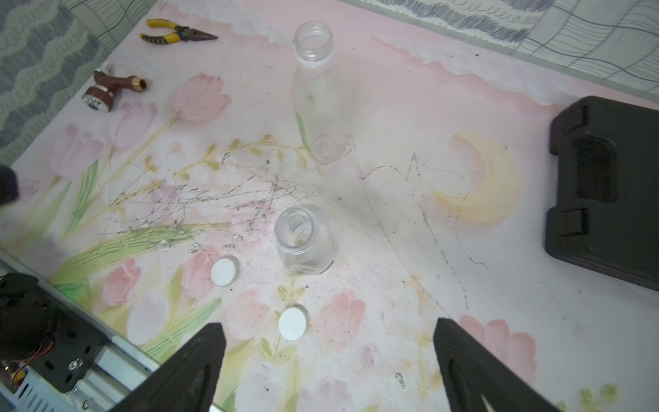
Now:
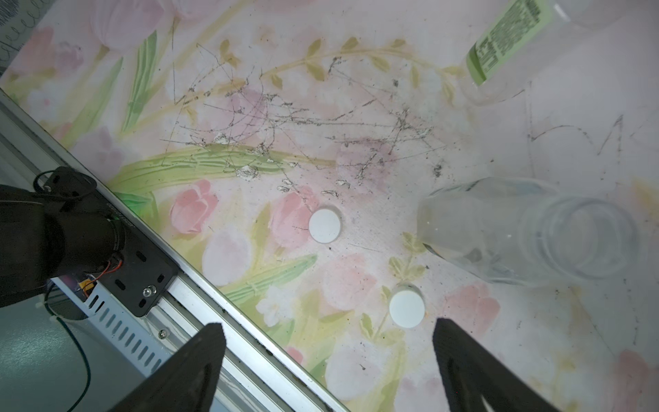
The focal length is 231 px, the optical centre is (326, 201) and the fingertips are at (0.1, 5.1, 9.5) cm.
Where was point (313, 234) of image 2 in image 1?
[214, 281]
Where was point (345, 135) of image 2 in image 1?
[236, 202]
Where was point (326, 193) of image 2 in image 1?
[226, 247]
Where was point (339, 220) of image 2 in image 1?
[234, 265]
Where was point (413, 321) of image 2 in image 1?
[298, 334]
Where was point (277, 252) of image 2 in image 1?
[189, 303]
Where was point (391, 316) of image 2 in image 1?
[281, 334]
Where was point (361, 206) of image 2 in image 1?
[252, 251]
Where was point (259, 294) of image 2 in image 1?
[175, 343]
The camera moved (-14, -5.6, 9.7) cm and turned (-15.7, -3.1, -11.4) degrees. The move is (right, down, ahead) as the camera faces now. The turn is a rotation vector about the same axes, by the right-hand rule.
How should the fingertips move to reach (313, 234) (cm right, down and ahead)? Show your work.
In image 1: (214, 281)
Lens distortion: small
Without the rotation = (214, 281) rotated by (15.7, 3.1, 11.4) degrees = (227, 193)
Parallax in x = 227 - 313 = -86 px
Pixels from centre = 227 - 326 = -99 px
Depth = (focal length · move right - pixels from centre · move ahead) / parallax = (231 · (-14) - (-99) · 9.7) / (-86) = (-3234 - (-960.3)) / (-86) = -2273.7 / (-86) = 26.4 cm
Right of the camera ≈ -1.5 cm
Down from the camera ≈ 3.6 cm
From the fingertips = (right, down, depth) - fingertips = (-1.5, 3.6, 26.4) - (0.1, 5.1, 9.5) = (-1.6, -1.5, 16.9) cm
Would the fingertips close on that exact spot? no
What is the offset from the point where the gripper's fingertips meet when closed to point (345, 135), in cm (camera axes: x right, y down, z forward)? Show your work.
In image 1: (236, 202)
Lens distortion: small
Without the rotation = (236, 202) rotated by (15.7, 3.1, 11.4) degrees = (254, 121)
Parallax in x = 254 - 345 = -91 px
Pixels from centre = 254 - 326 = -72 px
Depth = (focal length · move right - pixels from centre · move ahead) / parallax = (231 · (-14) - (-72) · 9.7) / (-91) = (-3234 - (-698.4)) / (-91) = -2535.6 / (-91) = 27.9 cm
Right of the camera ≈ 2.3 cm
Down from the camera ≈ -7.3 cm
From the fingertips = (right, down, depth) - fingertips = (2.3, -7.3, 27.9) - (0.1, 5.1, 9.5) = (2.2, -12.4, 18.4) cm
Would the fingertips close on that exact spot? no
